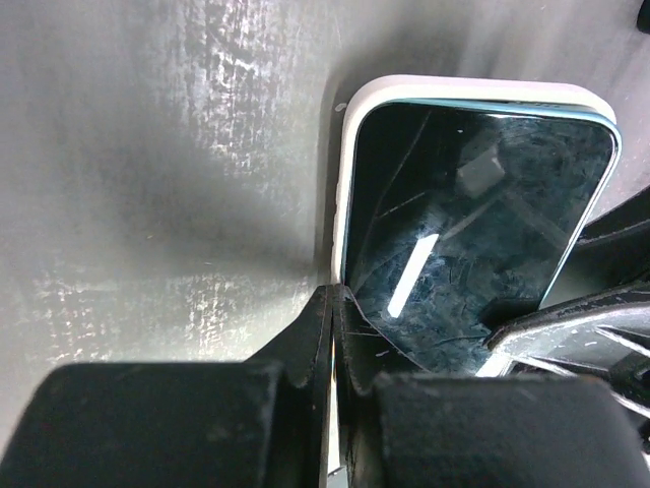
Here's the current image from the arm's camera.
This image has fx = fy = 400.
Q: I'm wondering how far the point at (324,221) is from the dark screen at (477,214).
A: 2.1 inches.
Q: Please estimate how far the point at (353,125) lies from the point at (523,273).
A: 3.6 inches.
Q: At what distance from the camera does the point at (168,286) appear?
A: 4.5 inches.
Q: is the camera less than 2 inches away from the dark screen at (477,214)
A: Nope.
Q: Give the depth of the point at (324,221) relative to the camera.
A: 5.4 inches.
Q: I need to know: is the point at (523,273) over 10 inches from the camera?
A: Nope.
